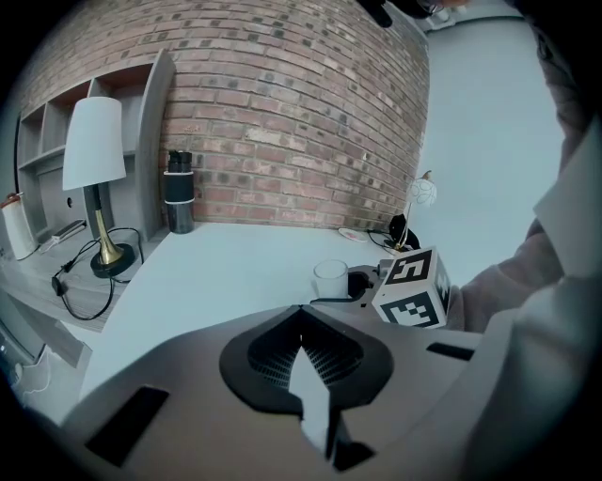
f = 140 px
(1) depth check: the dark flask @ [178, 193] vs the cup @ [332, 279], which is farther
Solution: the dark flask
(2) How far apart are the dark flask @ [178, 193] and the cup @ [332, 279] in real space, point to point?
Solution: roughly 45.2cm
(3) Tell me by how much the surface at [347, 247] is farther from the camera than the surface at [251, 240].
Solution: roughly 11.6cm
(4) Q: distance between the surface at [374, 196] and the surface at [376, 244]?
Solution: roughly 28.1cm
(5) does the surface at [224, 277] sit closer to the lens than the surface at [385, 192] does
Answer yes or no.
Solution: yes
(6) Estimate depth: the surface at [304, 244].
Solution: roughly 51.1cm
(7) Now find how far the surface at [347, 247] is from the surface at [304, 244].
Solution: roughly 19.1cm
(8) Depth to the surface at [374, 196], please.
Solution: roughly 74.5cm
